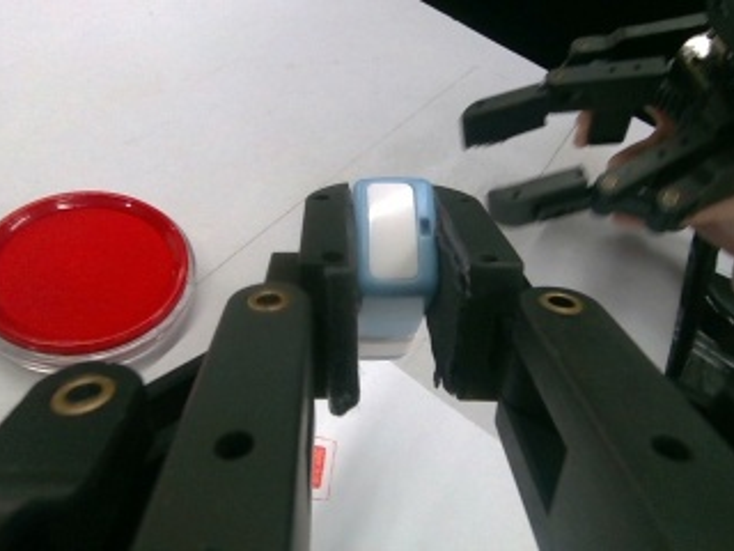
Pick the farther one: the point at (517, 304) or the point at (728, 180).
Answer:
point at (728, 180)
Can you measure the point at (728, 180) to the point at (411, 503) (cm)? Digits only.
Answer:
17.1
How far off is the point at (517, 304) from the point at (565, 253) (cm)? Digits only.
Answer:
23.0
The point at (565, 253) is how far from the camera (cm)? Digits only.
Answer:
29.3
Which of the two, the point at (161, 47) or the point at (411, 503), is further from the camera?
Answer:
point at (161, 47)
distance camera the point at (127, 430)
(in cm) Digits only.
Answer:
5.8
